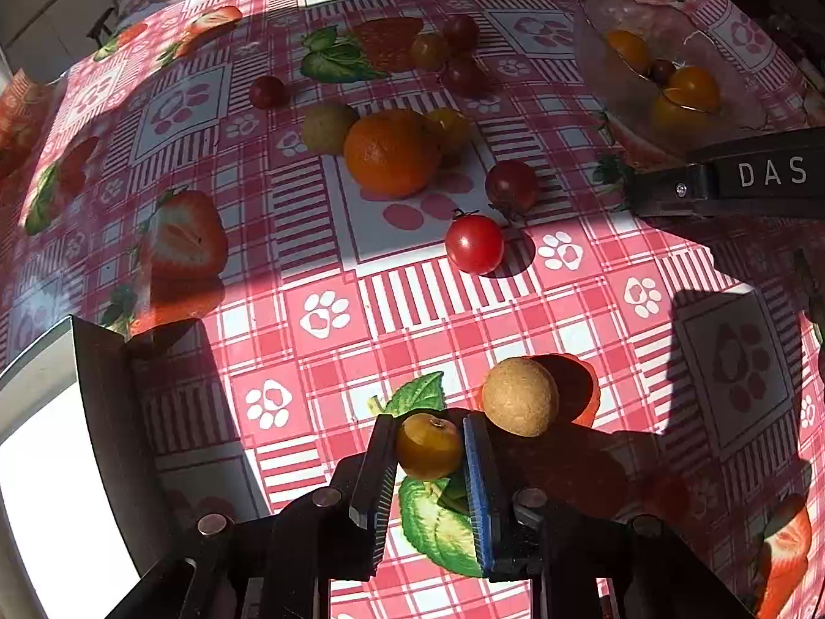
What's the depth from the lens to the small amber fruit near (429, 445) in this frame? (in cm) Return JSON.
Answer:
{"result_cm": 10.8}
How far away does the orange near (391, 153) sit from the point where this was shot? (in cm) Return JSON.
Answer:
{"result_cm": 12.8}
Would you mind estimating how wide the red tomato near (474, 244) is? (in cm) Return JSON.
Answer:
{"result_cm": 2.3}
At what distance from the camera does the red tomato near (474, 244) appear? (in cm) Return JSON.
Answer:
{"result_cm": 13.0}
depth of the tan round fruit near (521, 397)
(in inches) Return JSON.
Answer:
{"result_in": 4.5}
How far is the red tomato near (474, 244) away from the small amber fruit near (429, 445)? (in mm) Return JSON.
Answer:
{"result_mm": 69}
